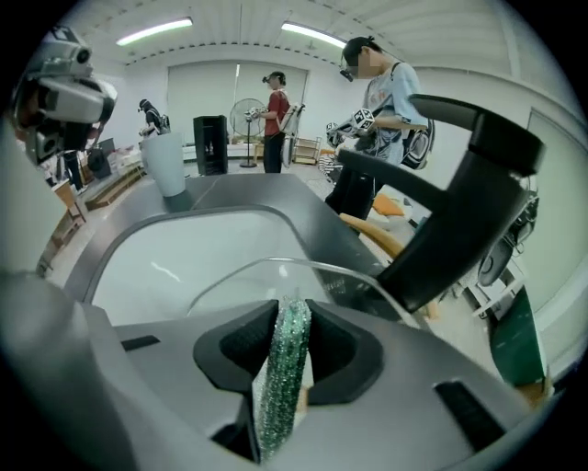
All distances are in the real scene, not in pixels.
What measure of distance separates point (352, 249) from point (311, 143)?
167.66 inches

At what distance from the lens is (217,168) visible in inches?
90.15

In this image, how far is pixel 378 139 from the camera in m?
0.570

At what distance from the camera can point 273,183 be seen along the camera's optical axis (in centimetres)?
32.8

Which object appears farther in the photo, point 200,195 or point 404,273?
point 200,195

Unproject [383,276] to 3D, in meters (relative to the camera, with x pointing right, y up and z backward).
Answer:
(0.083, -0.041, -0.112)

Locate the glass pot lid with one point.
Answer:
(275,268)

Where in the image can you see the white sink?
(175, 268)

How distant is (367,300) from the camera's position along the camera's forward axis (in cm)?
12.9

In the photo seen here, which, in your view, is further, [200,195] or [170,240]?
[200,195]

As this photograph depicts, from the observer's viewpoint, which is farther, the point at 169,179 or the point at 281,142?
the point at 281,142

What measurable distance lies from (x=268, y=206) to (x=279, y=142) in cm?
185.4

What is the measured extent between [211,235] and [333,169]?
10.392ft

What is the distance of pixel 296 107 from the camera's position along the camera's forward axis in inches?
53.63

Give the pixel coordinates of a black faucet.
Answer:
(464,202)

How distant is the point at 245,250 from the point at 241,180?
21.9 centimetres

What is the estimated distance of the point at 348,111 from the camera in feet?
9.661

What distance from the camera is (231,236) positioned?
19.3cm

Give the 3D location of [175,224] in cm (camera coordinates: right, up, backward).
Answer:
(-20.4, 1.3, -19.3)

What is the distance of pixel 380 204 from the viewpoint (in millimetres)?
1570
